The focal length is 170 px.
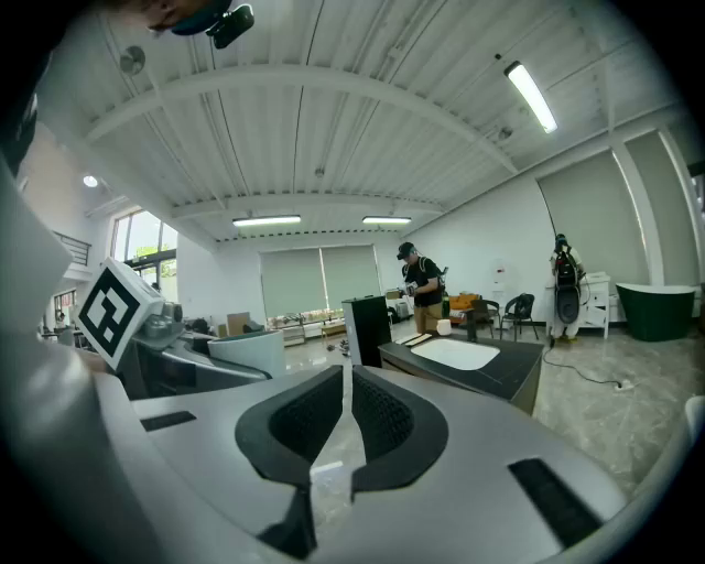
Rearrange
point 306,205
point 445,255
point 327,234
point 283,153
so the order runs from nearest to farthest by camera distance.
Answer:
point 283,153 < point 306,205 < point 445,255 < point 327,234

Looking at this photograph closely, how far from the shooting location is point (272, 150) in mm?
1476

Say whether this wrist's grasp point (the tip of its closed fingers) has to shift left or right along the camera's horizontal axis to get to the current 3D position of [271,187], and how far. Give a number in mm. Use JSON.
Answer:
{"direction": "left", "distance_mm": 1180}

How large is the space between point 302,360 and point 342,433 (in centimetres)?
190.1

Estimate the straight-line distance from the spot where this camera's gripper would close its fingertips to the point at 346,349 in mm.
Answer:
3072

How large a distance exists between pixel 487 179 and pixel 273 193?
3.760 metres

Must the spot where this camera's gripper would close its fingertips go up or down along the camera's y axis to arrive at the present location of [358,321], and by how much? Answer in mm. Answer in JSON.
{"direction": "down", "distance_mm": 300}

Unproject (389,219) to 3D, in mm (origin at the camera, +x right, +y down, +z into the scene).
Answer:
(769, -1246, 3171)

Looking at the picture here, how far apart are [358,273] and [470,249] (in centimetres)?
295.0

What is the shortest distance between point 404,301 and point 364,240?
2.195 meters

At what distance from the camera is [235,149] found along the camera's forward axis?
129.0 cm

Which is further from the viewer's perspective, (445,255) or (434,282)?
(445,255)

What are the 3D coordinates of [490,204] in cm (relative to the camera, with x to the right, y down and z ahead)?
(267.1, -148.2, 244.9)

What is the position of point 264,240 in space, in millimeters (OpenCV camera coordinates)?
(-2221, -1059, 3935)

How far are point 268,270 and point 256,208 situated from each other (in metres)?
2.050

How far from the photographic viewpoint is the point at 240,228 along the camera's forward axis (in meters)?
3.168

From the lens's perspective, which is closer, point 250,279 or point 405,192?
point 405,192

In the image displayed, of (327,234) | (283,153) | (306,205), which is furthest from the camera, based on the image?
(327,234)

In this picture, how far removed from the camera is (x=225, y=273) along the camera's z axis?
140.41 inches

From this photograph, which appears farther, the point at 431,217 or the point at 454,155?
the point at 431,217

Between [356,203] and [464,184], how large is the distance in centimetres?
214.7

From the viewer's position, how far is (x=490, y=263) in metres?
2.650

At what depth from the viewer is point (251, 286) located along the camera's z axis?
3.804 m

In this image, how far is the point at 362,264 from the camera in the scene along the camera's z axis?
15.932 feet

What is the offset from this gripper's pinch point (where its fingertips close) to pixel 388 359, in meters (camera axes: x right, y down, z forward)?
(0.221, 0.397, 0.786)

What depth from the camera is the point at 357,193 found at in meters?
2.713

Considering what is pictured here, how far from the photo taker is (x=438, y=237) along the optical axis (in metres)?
3.801
